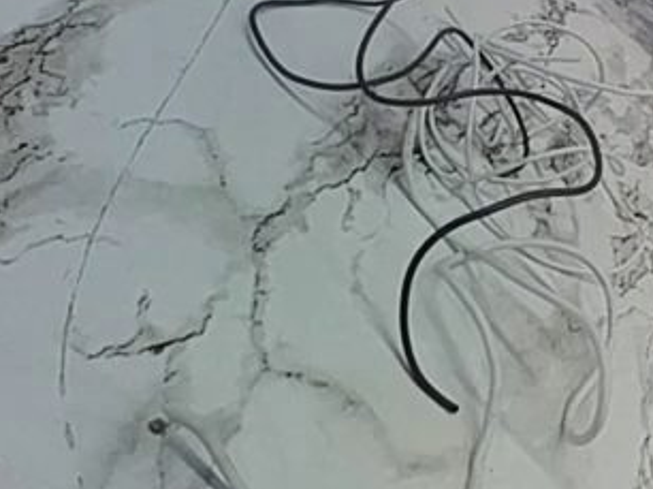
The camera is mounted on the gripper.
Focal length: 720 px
> Estimate depth: the point at (195, 451). Give it in cm. Digits only.
13.0
> Between the point at (208, 280) and the point at (645, 408), which is further from where the shot was taken?
point at (645, 408)
> Which sits further from the lens, the point at (267, 472) or the point at (462, 440)?
point at (462, 440)
> Estimate the camera's range to the point at (154, 248). Give it in cm. Digits only.
15.1
> what is distance of the point at (485, 302) to the camera
Give it in cm. Digits only.
19.1
> How far is the point at (195, 451) located from the point at (462, 440)? Give it in cm. Digits only.
6.4
